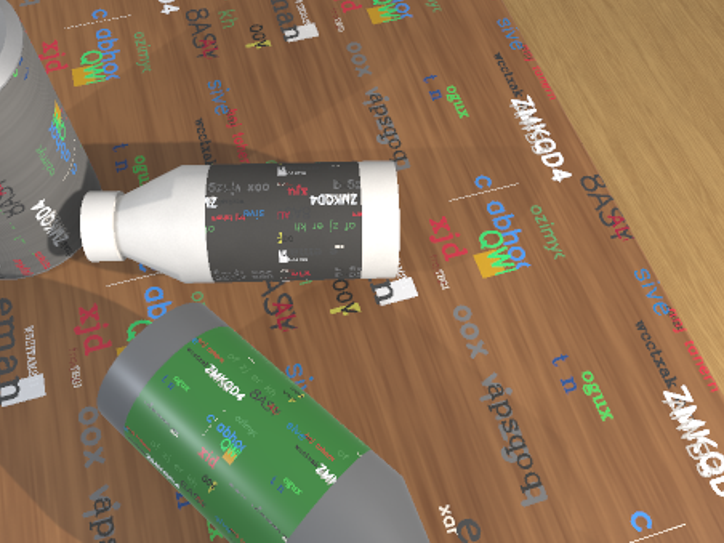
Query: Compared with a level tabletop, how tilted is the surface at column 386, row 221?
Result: around 33°
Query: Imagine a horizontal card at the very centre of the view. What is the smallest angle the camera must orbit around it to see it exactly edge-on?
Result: around 63°
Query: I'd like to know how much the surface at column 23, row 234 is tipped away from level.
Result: around 90°
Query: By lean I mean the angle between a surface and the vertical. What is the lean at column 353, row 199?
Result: around 79°
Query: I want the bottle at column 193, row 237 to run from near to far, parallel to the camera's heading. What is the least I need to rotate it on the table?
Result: around 83°
